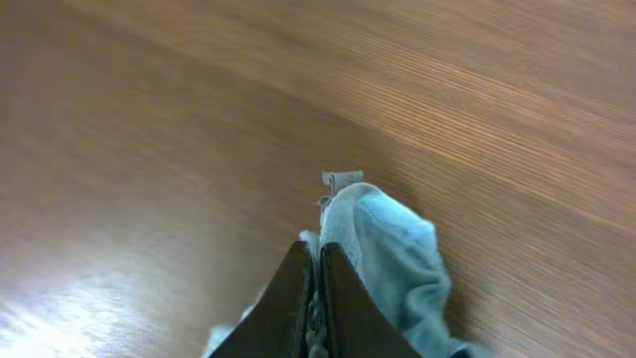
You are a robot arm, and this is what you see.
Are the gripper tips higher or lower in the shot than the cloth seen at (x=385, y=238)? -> lower
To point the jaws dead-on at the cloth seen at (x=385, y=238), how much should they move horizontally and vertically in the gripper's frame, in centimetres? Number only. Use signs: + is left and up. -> (-3.9, -3.5)
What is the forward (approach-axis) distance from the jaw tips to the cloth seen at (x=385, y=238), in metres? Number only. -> 0.079
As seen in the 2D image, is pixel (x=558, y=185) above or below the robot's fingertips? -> above
